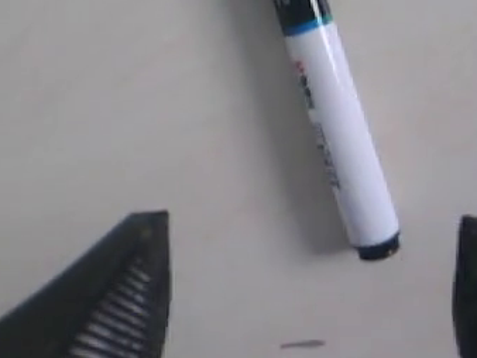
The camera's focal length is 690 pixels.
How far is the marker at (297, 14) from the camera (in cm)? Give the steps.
Physical size ≈ 1.4 cm
Opposite edges: (279, 20), (327, 5)
Size in pixels = √((327 - 279)² + (20 - 5)²) = 50 px
Depth = focal length · physical size / size in pixels = 690 · 1.4 / 50 = 19.3 cm
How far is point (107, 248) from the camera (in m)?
0.100
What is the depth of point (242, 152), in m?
0.210
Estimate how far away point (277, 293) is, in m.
0.217
